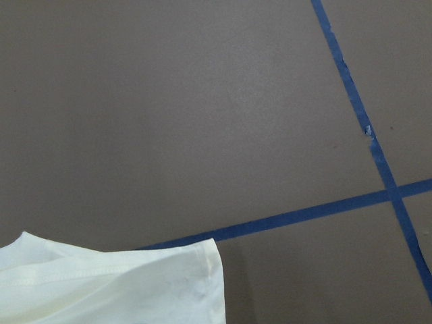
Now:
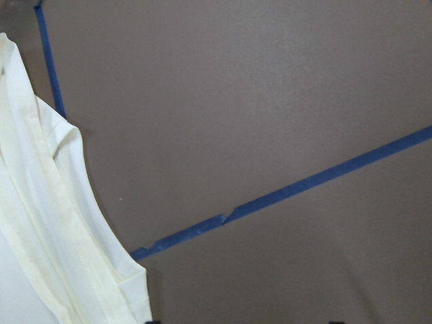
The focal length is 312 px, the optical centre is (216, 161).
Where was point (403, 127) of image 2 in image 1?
[282, 204]
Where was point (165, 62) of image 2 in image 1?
[71, 83]
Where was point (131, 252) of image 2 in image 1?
out of view
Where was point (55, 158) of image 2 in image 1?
out of view
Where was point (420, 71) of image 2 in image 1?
[312, 149]
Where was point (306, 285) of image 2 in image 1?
out of view
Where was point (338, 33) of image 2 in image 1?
[247, 93]
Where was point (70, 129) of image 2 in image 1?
out of view
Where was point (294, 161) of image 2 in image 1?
[172, 218]
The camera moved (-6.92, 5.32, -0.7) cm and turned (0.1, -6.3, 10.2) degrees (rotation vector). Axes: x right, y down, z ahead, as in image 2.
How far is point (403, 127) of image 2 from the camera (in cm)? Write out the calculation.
Same point in image 1: (282, 204)
Lens distortion: small
Corrected for the turn = (282, 204) rotated by (-0.1, 6.3, -10.2) degrees = (326, 190)
Parallax in x = 326 - 403 = -77 px
Pixels from centre = 326 - 216 = 110 px
Depth = (focal length * move right - pixels from centre * move ahead) / parallax = (312 * (-6.92) - 110 * (-0.7)) / (-77) = (-2159.04 - (-77)) / (-77) = -2082.04 / (-77) = 27.0 cm
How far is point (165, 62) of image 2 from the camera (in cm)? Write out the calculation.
Same point in image 1: (71, 83)
Lens distortion: small
Corrected for the turn = (71, 83) rotated by (-0.1, 6.3, -10.2) degrees = (100, 110)
Parallax in x = 100 - 165 = -65 px
Pixels from centre = 100 - 216 = -116 px
Depth = (focal length * move right - pixels from centre * move ahead) / parallax = (312 * (-6.92) - (-116) * (-0.7)) / (-65) = (-2159.04 - 81.2) / (-65) = -2240.24 / (-65) = 34.5 cm
